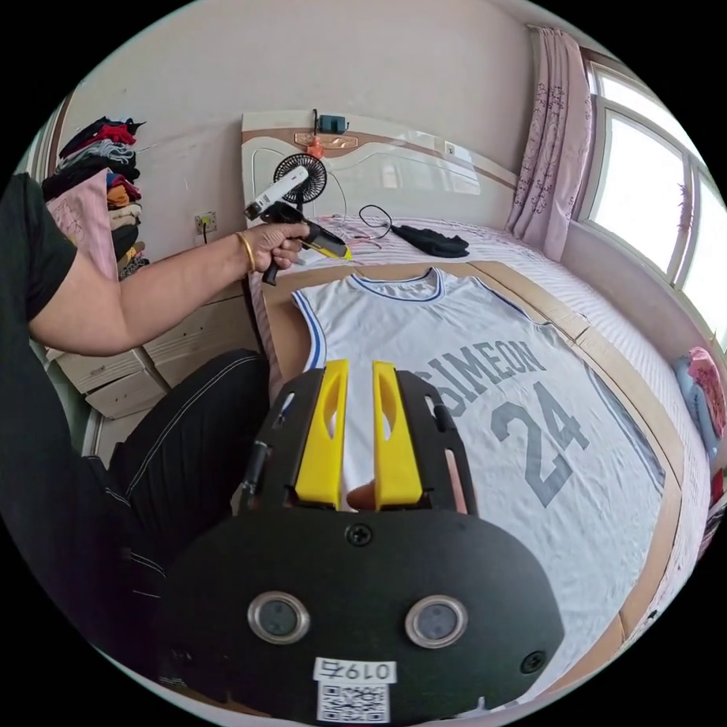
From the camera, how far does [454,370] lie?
39.7cm

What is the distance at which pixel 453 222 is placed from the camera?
1.418 meters

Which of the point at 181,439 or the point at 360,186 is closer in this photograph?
the point at 181,439

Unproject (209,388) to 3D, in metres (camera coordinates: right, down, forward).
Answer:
(-0.290, 0.048, 0.358)

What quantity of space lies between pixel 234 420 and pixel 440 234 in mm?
1305

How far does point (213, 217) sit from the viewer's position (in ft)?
3.134

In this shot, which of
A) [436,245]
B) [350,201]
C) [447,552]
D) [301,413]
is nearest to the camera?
[447,552]

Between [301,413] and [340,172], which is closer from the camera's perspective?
[301,413]

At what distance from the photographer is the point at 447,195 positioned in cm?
129.9

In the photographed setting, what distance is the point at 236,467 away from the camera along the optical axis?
14.12 inches

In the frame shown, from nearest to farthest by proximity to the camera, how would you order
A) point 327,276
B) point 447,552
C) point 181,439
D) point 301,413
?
point 447,552 < point 301,413 < point 181,439 < point 327,276

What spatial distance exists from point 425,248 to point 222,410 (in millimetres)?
1010

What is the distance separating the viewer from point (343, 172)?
0.970 meters

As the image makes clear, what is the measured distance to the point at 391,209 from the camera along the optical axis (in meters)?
1.224

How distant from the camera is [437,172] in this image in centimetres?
116.0

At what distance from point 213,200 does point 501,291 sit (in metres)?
1.542

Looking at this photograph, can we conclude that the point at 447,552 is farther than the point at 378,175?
No

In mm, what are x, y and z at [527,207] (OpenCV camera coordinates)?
(1559, -1452, 1448)

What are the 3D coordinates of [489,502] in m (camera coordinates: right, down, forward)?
(0.170, 0.184, 0.236)

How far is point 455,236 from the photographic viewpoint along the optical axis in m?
1.010

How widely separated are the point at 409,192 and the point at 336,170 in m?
0.515

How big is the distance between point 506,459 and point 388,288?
486 millimetres

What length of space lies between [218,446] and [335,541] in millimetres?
399
